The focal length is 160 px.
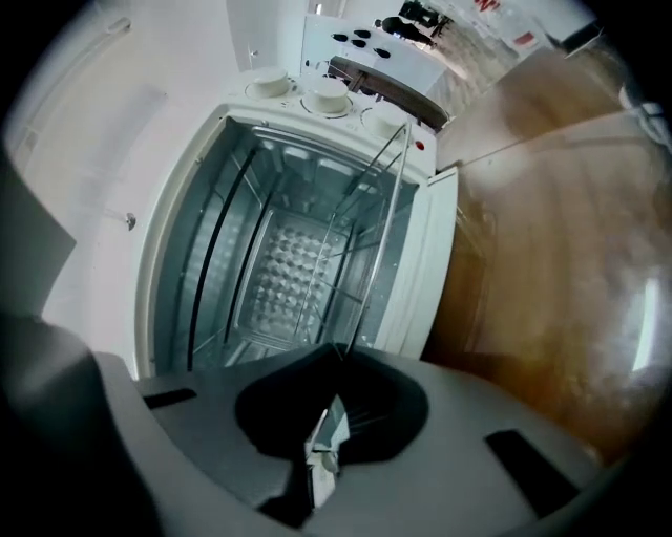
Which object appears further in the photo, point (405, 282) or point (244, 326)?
point (244, 326)

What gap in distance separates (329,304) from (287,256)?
145 millimetres

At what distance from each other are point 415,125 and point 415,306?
19.6 cm

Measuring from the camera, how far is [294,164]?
0.554 ft

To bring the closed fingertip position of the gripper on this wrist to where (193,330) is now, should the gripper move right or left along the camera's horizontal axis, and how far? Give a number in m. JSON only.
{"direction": "left", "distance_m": 0.166}

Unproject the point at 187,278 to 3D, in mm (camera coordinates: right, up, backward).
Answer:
(-164, -16, -138)

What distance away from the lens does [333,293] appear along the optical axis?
35.2cm

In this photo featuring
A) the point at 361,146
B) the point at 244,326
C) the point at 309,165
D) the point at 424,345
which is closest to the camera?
the point at 424,345

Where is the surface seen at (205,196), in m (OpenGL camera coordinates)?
(-0.135, 0.071, -0.129)

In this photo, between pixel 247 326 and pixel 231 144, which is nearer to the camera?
pixel 231 144

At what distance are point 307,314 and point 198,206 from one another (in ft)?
0.982

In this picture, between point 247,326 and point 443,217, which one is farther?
point 247,326

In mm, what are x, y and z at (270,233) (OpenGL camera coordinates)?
(-145, 70, -336)

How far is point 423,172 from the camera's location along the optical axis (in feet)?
0.441

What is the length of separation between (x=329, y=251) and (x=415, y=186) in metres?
0.247

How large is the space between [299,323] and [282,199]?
27.5 cm

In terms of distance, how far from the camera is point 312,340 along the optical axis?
0.359m

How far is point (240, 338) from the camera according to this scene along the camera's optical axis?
30.4 centimetres

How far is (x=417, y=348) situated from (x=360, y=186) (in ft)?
0.587

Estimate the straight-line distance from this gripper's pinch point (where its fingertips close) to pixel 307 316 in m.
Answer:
0.266

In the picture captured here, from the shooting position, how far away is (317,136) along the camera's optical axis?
0.398 ft

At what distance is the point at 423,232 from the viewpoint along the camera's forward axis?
128mm

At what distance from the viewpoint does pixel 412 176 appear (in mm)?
138

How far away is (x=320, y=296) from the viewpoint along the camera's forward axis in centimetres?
36.4

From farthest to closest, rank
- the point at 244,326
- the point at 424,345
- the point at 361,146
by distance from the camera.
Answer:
1. the point at 244,326
2. the point at 361,146
3. the point at 424,345

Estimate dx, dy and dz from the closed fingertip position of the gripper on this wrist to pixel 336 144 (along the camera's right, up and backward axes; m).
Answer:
(0.008, 0.165, -0.019)

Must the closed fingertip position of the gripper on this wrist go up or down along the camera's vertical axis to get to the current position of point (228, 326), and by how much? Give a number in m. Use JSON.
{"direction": "down", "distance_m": 0.078}
